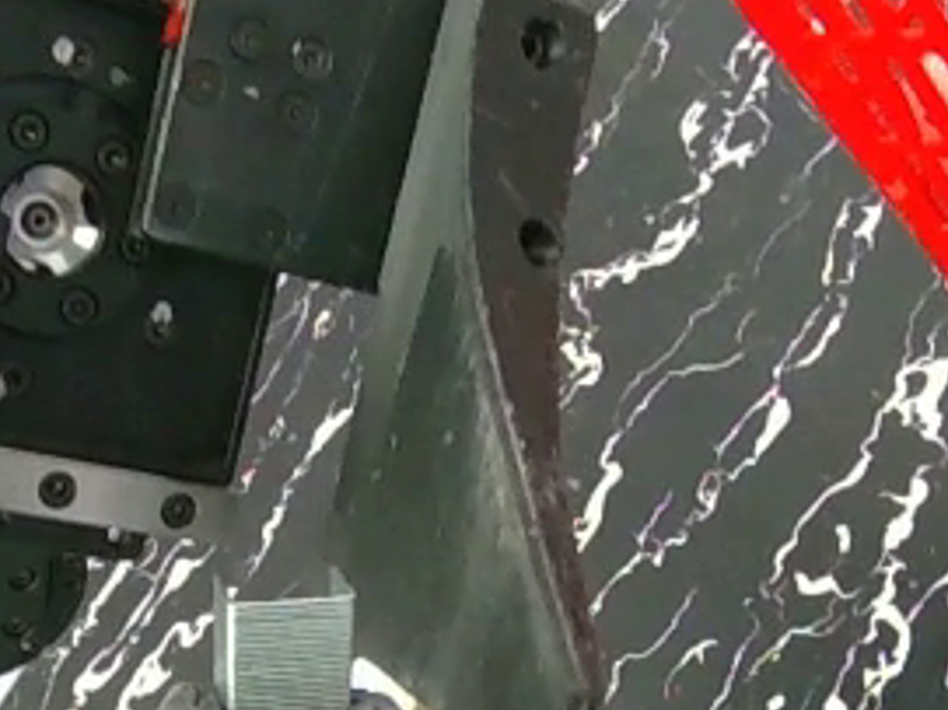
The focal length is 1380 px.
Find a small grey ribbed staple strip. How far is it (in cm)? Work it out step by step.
Pixel: (288, 662)
Edge pixels: (218, 692), (348, 692)
Span in the image = 348 - 218 = 130 px
True span ~ 1.3 cm
Distance from the camera = focal length * true span / span in the image = 1380 * 1.3 / 130 = 13.8 cm
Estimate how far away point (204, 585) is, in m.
0.711
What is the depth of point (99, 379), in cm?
21.7
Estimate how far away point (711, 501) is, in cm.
54.6
